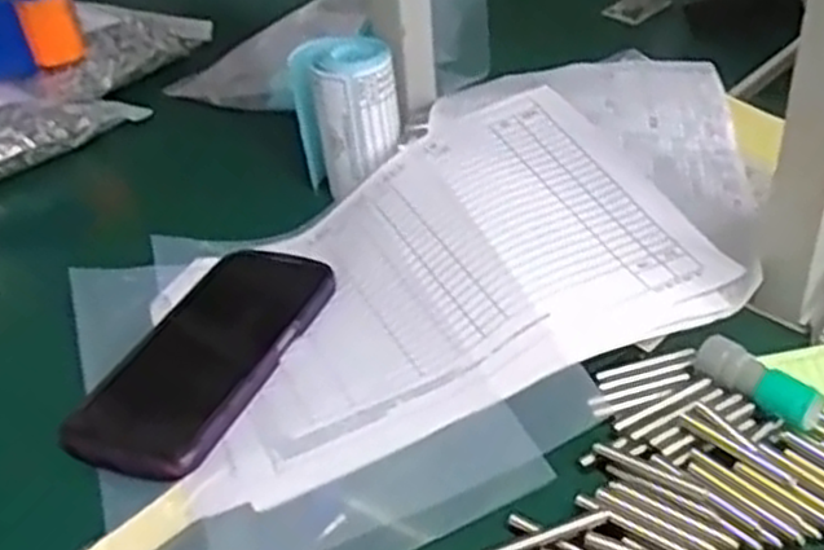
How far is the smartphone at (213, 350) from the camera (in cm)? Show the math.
Edges: (307, 257), (108, 470)
Actual size across the view ≈ 16.0 cm
Size in the image = √((307 − 108)² + (470 − 257)²) = 291 px
Focal length ≈ 960 px
Depth = focal length × actual size ÷ size in the image = 960 × 16.0 ÷ 291 = 52.8 cm
